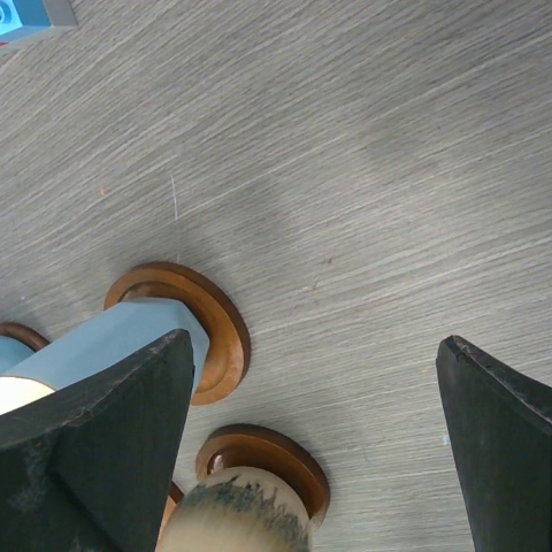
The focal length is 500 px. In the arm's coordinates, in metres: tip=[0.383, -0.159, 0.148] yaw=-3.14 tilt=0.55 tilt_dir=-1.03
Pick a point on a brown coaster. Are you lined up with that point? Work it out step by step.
Brown coaster: at (243, 445)
Where the gripper would land: (392, 220)
Gap right in the picture ~ -0.099 m
Gap up in the picture ~ -0.180 m
Picture right, in the arm's axes = (cos(yaw), sin(yaw)) = (cos(-3.14), sin(-3.14)) = (-1.000, -0.002)
Picture up, in the arm's axes = (-sin(yaw), cos(yaw)) = (0.002, -1.000)
Move = gap right * picture right + gap up * picture up = -0.099 * (-1.000, -0.002) + (-0.180) * (0.002, -1.000) = (0.099, 0.180) m
Target = tip + move = (0.383, -0.159) + (0.099, 0.180) = (0.482, 0.021) m
Length of the move = sqrt(0.099**2 + 0.180**2) = 0.205 m
Lined up (within 0.02 m)? 0.205 >= 0.02, so no
